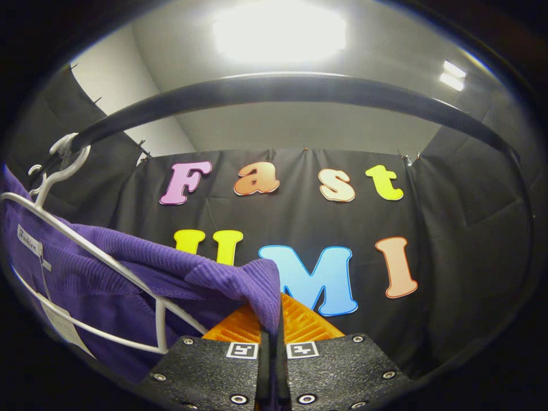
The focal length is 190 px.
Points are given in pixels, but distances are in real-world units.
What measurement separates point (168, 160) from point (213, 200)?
1.853 feet

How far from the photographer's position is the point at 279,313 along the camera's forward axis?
0.330ft

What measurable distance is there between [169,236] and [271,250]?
1.584 feet

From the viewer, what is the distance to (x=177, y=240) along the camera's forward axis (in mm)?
719

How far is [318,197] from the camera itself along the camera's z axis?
2.562 feet

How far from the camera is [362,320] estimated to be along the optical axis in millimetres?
433

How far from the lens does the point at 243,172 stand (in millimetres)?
935

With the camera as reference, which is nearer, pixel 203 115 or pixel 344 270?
pixel 344 270

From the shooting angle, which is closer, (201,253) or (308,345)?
(308,345)

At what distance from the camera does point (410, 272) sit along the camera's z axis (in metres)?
0.511

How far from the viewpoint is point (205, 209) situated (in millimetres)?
809

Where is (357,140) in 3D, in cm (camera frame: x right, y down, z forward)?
(120.4, -106.5, 229.5)

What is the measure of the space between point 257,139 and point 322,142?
3.124 feet

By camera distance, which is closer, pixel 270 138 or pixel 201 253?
pixel 201 253

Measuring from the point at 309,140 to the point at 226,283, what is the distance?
265.5 cm

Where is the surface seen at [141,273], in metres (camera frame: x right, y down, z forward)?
(-0.113, 0.065, 0.115)

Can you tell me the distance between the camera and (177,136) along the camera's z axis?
2.265 meters
